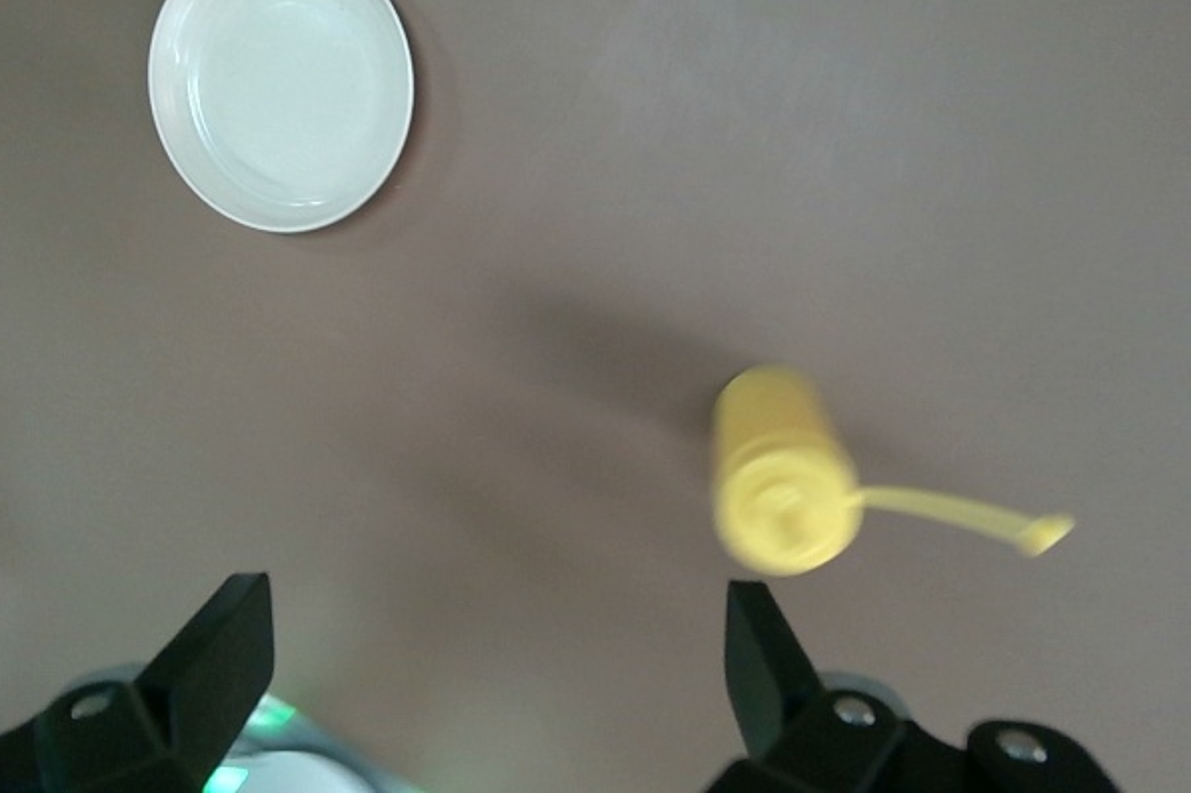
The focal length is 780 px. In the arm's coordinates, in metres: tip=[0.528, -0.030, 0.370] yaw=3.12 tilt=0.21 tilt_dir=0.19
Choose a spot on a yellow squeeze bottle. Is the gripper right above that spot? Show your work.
Yellow squeeze bottle: at (784, 470)
Where the gripper would land: (646, 318)
Gap right in the picture ≈ 0.077 m
Gap up in the picture ≈ -0.043 m
Picture right, in the arm's axes = (cos(yaw), sin(yaw)) = (cos(3.12), sin(3.12)) = (-1.000, 0.022)
Picture up, in the arm's axes = (-sin(yaw), cos(yaw)) = (-0.022, -1.000)
Move = gap right * picture right + gap up * picture up = 0.077 * (-1.000, 0.022) + (-0.043) * (-0.022, -1.000) = (-0.076, 0.045) m
Goal = tip + move = (0.528, -0.030) + (-0.076, 0.045) = (0.452, 0.015) m
Distance to move = sqrt((-0.076)^2 + 0.045^2) = 0.088 m
Lined up (within 0.02 m)? 0.088 >= 0.02, so no
